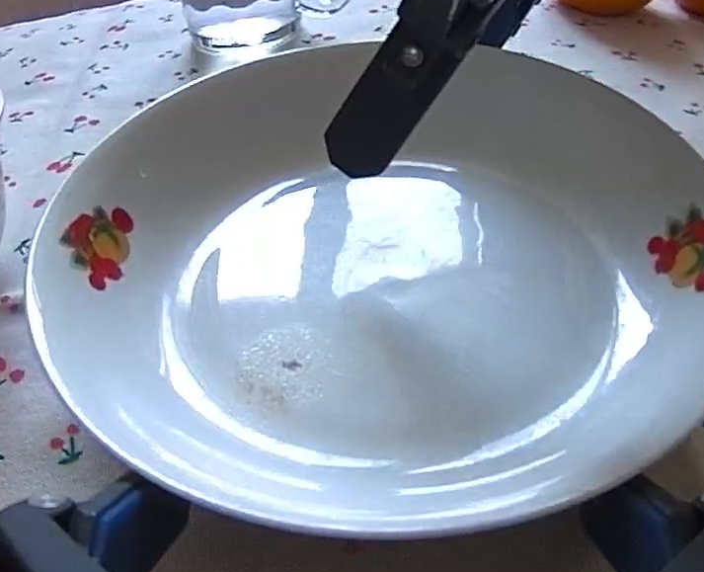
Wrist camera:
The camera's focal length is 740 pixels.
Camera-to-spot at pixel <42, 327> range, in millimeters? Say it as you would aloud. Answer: one hundred forty-nine millimetres
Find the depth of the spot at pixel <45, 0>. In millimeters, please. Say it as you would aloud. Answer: one thousand thirty-one millimetres
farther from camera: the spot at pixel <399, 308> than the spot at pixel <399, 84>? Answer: yep
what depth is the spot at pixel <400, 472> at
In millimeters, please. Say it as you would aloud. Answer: one hundred fifty-six millimetres
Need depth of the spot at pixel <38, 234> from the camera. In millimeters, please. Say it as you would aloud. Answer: one hundred seventy-one millimetres
